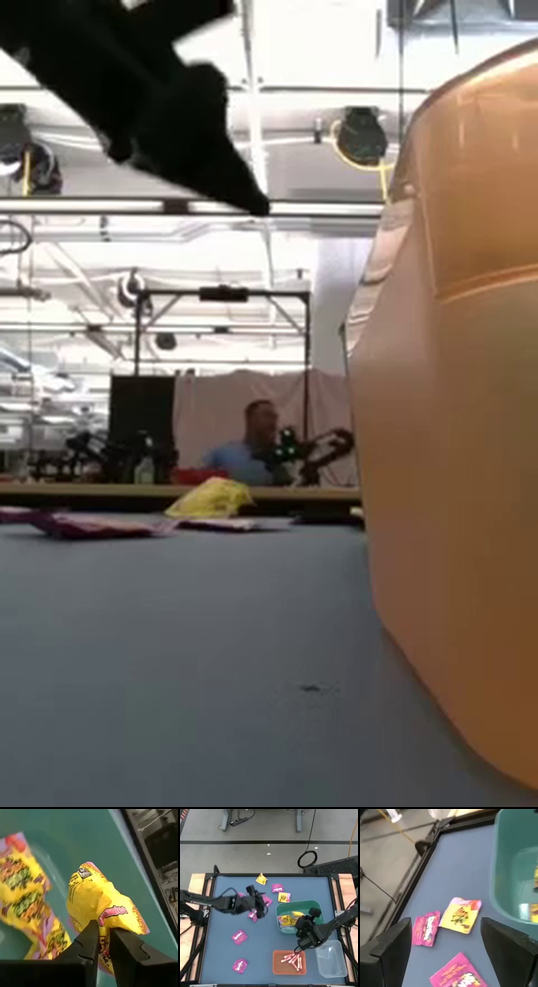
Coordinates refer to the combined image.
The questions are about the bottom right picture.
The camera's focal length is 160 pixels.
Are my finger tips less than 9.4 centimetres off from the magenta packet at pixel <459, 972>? No
